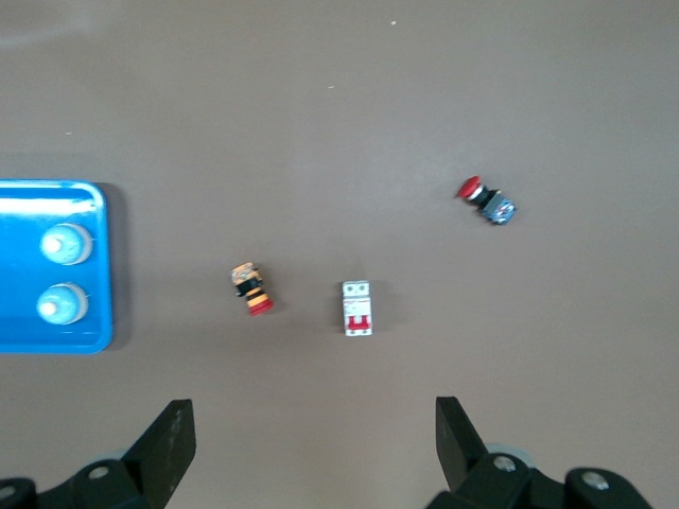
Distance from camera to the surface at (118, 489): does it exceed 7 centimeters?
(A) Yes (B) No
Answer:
(A) Yes
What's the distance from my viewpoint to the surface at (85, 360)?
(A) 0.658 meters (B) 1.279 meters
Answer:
(A) 0.658 meters
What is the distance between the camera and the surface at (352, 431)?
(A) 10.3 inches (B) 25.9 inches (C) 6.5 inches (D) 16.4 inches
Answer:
(B) 25.9 inches
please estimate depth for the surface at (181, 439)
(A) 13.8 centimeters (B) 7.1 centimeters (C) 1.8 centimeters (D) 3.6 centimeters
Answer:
(A) 13.8 centimeters
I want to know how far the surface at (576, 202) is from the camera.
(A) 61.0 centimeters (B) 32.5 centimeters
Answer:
(A) 61.0 centimeters
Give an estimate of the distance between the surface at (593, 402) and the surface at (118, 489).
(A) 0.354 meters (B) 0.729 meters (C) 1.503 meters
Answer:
(B) 0.729 meters
